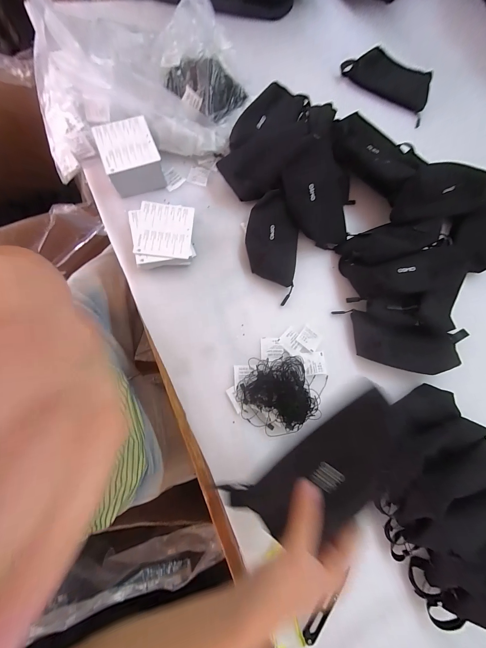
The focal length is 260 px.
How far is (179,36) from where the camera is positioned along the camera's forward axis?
0.505 metres

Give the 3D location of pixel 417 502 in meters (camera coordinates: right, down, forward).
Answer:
(0.246, 0.252, 0.368)

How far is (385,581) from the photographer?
0.397 metres

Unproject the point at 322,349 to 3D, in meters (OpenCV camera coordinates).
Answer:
(0.140, 0.045, 0.461)

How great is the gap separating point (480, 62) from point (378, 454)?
0.994 m

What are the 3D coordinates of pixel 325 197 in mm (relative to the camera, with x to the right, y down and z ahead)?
(150, -230, 473)

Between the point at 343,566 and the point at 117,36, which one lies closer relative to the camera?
the point at 343,566

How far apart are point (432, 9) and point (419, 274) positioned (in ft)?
2.290

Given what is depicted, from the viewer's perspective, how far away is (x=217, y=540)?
1.647 ft

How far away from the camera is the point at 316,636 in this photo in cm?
35.3

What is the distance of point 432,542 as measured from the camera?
1.162ft

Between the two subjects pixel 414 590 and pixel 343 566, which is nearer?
pixel 343 566

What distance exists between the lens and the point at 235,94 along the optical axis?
20.50 inches

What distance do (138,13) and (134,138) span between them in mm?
413

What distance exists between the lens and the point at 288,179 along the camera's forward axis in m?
0.467

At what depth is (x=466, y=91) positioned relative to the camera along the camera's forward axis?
25.44 inches

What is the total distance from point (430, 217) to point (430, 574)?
0.566 m

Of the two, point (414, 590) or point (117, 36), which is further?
point (117, 36)

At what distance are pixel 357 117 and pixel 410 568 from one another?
2.671 ft

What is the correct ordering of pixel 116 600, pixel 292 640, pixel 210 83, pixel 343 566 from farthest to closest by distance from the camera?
pixel 210 83 > pixel 116 600 > pixel 292 640 > pixel 343 566

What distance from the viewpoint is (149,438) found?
0.448 m

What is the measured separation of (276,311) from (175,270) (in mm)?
194

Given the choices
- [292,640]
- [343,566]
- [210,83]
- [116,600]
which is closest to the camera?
[343,566]
